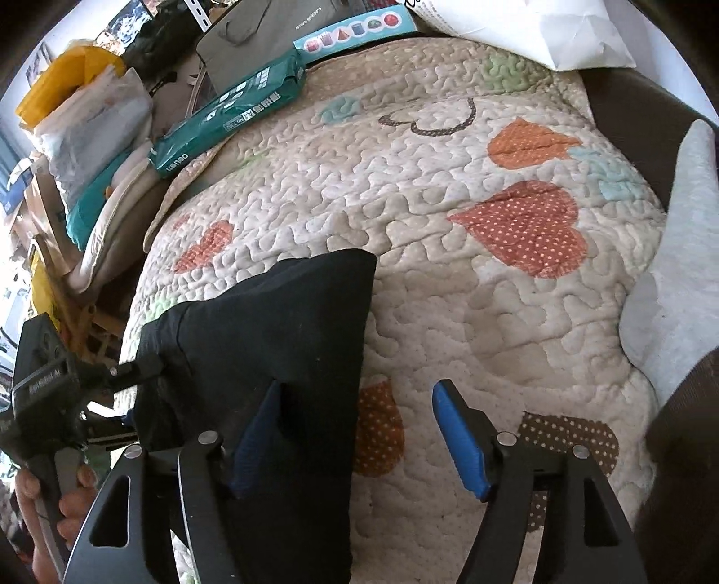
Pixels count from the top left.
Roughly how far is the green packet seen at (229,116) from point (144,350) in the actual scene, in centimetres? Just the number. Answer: 36.3
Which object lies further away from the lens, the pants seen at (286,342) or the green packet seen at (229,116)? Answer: green packet
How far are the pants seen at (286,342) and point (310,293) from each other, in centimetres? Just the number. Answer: 2.8
